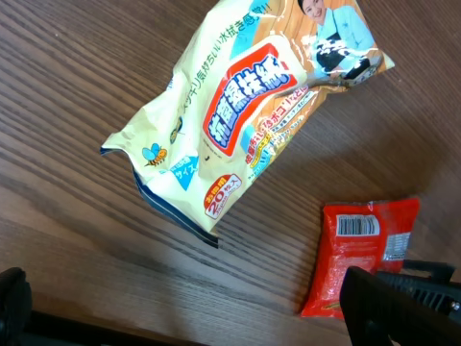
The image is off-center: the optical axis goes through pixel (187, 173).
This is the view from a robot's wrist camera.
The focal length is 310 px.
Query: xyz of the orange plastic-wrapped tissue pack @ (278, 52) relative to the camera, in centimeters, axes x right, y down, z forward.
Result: (6.1, -8.1, 20.7)
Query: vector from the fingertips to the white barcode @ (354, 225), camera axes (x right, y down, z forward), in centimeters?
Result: (17.6, 2.0, 22.7)
